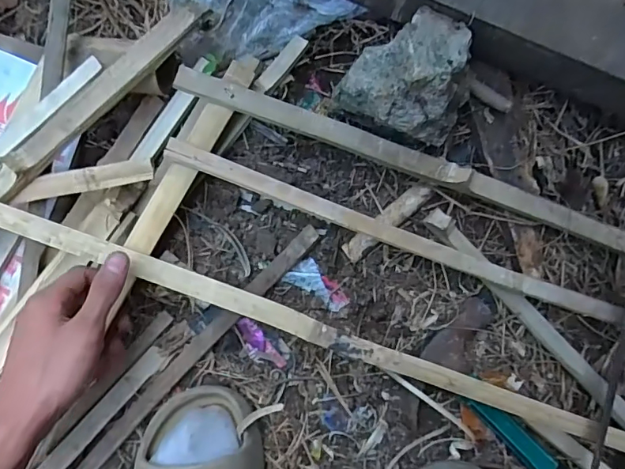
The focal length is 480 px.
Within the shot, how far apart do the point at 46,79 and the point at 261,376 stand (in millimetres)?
319

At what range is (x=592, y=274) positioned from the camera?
47.6 centimetres

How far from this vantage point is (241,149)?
45.7cm

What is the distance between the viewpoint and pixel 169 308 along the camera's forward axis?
0.462 metres

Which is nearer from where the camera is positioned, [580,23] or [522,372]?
[580,23]

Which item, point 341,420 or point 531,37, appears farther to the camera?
point 341,420

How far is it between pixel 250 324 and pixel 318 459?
137mm

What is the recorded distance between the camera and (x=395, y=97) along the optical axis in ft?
1.287

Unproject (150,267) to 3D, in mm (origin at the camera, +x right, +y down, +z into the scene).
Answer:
(-133, 27, 394)

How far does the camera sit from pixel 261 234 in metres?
0.452

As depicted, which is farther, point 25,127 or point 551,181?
point 551,181

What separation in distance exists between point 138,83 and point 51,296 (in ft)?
0.614

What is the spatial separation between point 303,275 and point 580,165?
28.0 centimetres

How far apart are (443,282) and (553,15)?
238 millimetres

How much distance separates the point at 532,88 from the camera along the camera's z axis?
1.482ft

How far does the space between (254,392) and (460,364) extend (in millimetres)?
191

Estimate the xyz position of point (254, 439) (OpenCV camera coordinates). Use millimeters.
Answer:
(-51, 180, 424)

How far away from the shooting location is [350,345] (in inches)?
16.03

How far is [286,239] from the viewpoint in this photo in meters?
0.456

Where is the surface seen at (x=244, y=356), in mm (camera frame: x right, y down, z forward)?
(-64, 115, 455)

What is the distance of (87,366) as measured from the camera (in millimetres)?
336
